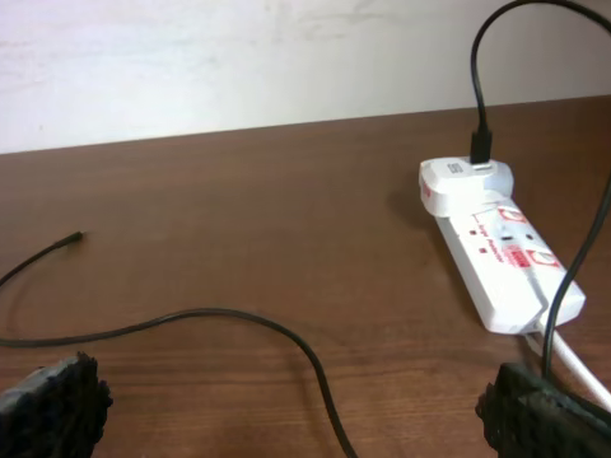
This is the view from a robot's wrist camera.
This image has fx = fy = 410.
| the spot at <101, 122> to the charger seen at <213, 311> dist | 16 inches |
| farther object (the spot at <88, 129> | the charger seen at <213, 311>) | The spot at <88, 129> |
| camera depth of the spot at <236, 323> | 12 inches |
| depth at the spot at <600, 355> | 10 inches |
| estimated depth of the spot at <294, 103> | 23 inches |
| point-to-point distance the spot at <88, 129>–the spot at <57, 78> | 3 inches |
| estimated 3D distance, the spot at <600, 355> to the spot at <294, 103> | 18 inches |
